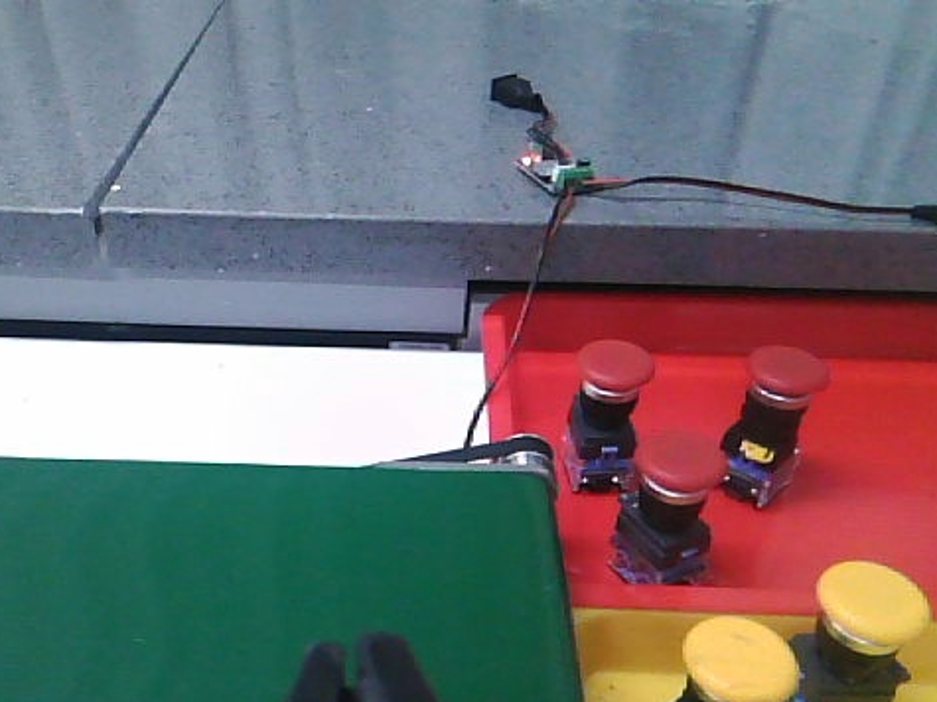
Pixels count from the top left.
The red tray at (x=888, y=484) won't move. To reach it, does the red button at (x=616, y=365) go up or down in the image?
A) up B) down
Answer:
B) down
What horizontal direction, left or right, takes the red tray at (x=888, y=484) to the red button in this picture?
A) right B) left
Answer:
B) left
Is the width of the red button shorter than 7.8 cm?
A) No B) Yes
Answer:
B) Yes
